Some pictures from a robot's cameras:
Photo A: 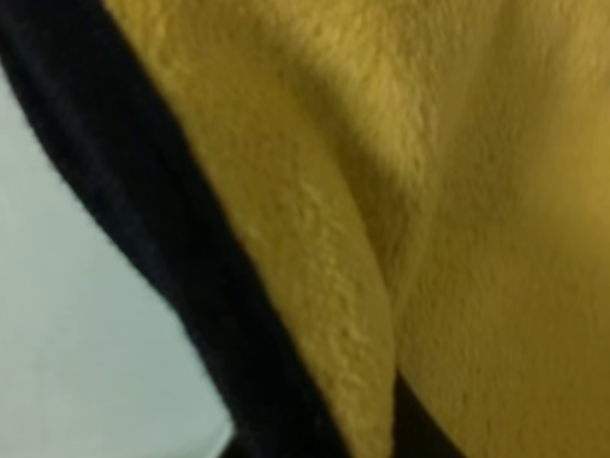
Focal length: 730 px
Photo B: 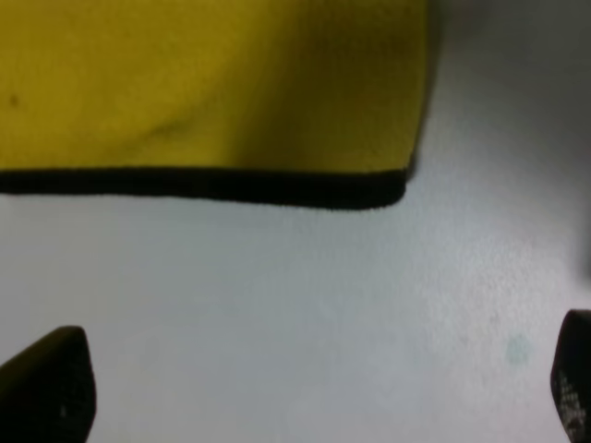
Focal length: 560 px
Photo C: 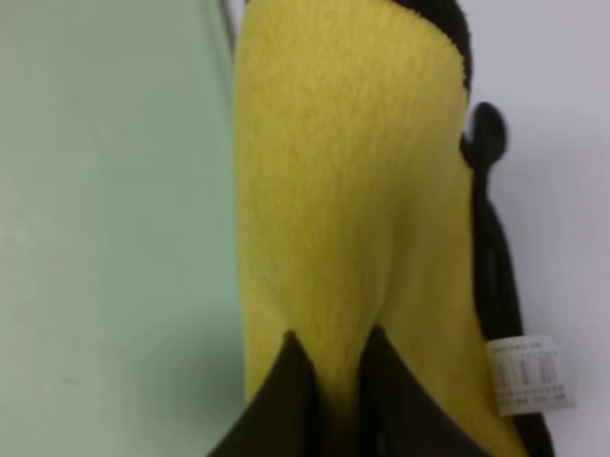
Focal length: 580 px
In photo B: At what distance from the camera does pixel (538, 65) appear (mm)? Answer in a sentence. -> Measured from the camera, pixel (538, 65) is 141 mm away.
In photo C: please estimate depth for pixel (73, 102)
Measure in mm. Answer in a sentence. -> The camera's distance to pixel (73, 102) comes out to 218 mm.
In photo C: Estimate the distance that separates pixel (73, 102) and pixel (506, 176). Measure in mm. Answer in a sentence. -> The real-world distance between pixel (73, 102) and pixel (506, 176) is approximately 186 mm.
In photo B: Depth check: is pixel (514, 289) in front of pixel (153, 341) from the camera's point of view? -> Yes.
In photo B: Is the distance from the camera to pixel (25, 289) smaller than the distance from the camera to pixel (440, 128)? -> No.
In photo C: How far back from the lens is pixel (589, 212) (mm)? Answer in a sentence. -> Pixel (589, 212) lies at roughly 275 mm from the camera.
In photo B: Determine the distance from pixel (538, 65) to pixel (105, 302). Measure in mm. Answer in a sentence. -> The direct distance between pixel (538, 65) and pixel (105, 302) works out to 192 mm.
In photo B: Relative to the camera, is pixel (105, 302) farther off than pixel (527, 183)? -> Yes.
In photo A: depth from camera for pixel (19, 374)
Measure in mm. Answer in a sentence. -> From the lens, pixel (19, 374) is about 247 mm away.
